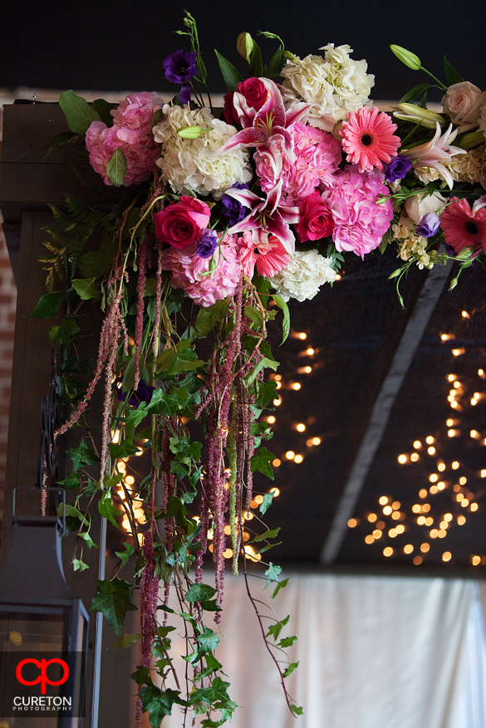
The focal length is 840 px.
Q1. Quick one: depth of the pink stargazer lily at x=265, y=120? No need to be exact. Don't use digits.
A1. One hundred twenty-one centimetres.

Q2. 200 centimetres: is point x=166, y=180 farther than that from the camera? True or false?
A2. False.

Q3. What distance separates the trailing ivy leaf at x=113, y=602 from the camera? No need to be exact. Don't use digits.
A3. One hundred fourteen centimetres.

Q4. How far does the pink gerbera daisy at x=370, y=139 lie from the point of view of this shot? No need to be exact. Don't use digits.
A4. One hundred twenty-four centimetres.

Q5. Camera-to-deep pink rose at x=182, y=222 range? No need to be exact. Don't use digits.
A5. One hundred eighteen centimetres.

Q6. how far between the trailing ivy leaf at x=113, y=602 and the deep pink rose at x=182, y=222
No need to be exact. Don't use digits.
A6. Fifty-three centimetres.

